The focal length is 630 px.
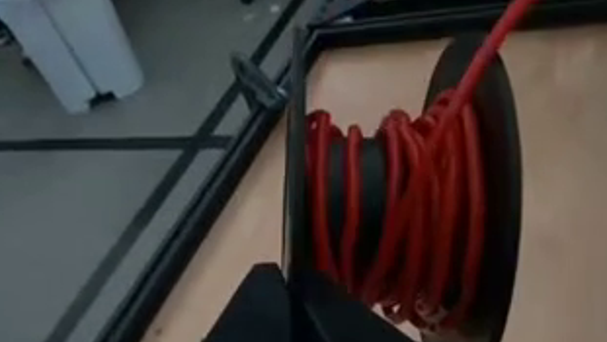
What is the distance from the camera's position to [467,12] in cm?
61.4

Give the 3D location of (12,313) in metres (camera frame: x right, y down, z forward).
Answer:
(-0.842, 0.413, 1.740)

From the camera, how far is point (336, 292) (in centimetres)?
9.4

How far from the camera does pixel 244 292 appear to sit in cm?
9.3

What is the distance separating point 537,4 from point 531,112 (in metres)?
0.14

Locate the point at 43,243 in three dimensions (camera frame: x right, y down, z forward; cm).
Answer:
(-84.1, 23.4, 196.3)

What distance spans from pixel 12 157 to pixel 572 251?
2497mm

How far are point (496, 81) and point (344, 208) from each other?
0.123 feet

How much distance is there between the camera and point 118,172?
7.034 feet

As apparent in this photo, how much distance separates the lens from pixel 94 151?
2.30 m

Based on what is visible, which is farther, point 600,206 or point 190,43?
point 190,43

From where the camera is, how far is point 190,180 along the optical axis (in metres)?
1.97

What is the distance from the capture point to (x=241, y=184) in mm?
540

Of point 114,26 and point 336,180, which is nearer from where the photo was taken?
point 336,180

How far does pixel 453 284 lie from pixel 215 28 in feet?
9.07

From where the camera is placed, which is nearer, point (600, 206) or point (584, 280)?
point (584, 280)

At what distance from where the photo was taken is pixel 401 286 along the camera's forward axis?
0.413 ft

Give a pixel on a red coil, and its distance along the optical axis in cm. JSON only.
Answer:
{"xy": [404, 213], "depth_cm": 12.5}
